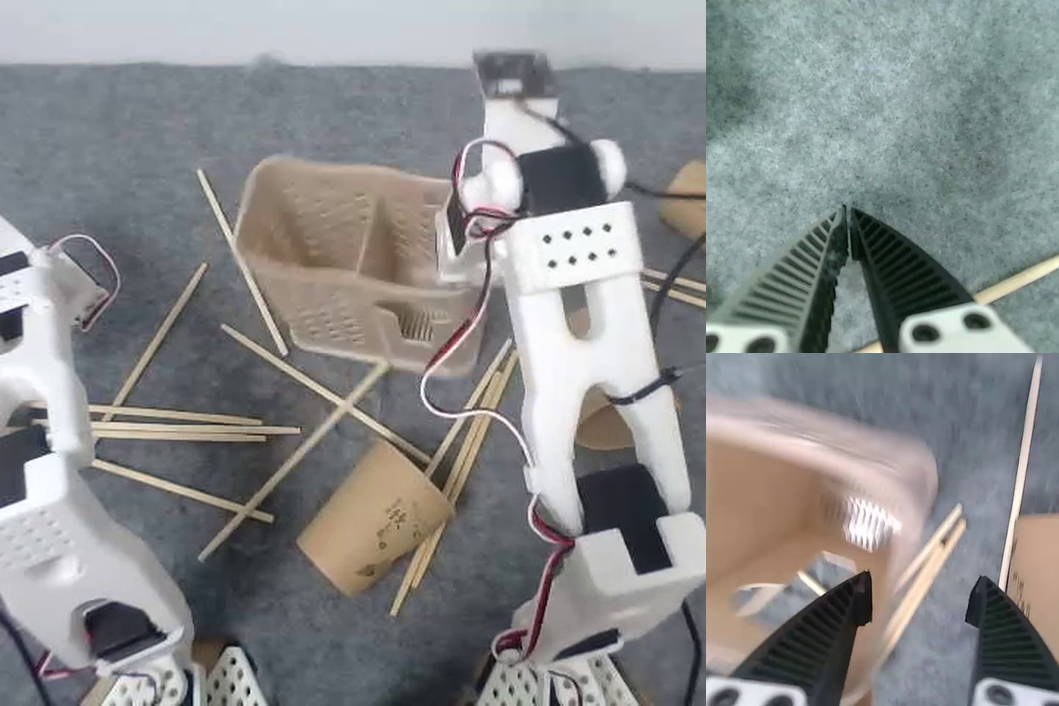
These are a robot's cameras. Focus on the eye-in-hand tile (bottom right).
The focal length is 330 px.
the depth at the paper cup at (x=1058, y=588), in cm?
about 19.1 cm
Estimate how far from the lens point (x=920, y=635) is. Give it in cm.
about 26.6 cm
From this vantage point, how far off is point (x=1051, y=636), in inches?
about 7.3 in
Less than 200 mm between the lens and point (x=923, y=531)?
no
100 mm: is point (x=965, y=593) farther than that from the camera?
yes
